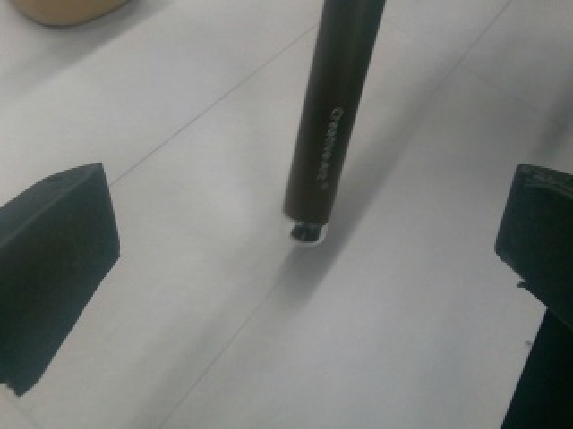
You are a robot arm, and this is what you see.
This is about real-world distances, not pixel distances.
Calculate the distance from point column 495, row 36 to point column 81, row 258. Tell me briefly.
approx 32.8 centimeters
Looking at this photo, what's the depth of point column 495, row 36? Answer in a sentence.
It's about 29.2 centimeters away.
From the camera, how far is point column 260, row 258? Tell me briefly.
18.1 centimeters.
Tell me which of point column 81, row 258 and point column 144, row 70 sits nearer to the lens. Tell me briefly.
Point column 81, row 258, it seems.
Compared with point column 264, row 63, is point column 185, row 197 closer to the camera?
yes
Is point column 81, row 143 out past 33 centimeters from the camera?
no
